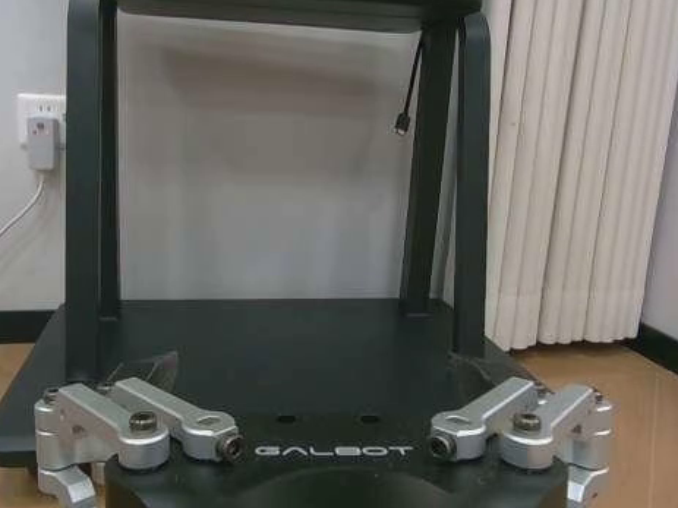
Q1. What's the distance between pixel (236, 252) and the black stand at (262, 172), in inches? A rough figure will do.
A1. 6 in

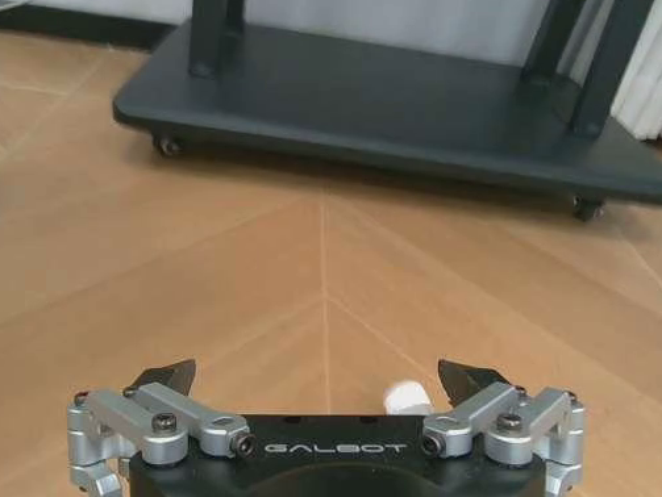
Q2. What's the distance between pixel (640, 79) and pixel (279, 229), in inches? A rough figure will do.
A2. 25 in

